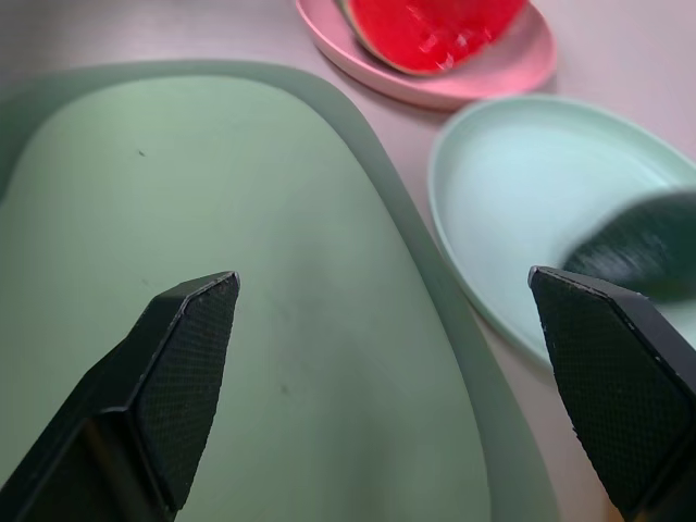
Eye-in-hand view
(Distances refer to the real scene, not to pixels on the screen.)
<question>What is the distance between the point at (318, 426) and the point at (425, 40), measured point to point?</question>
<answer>9.9 inches</answer>
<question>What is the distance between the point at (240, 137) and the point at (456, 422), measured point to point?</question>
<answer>7.1 inches</answer>
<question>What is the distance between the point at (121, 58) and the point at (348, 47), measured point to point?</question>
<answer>5.7 inches</answer>
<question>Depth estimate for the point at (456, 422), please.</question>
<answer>6.6 inches</answer>
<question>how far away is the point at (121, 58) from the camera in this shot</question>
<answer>10.3 inches</answer>
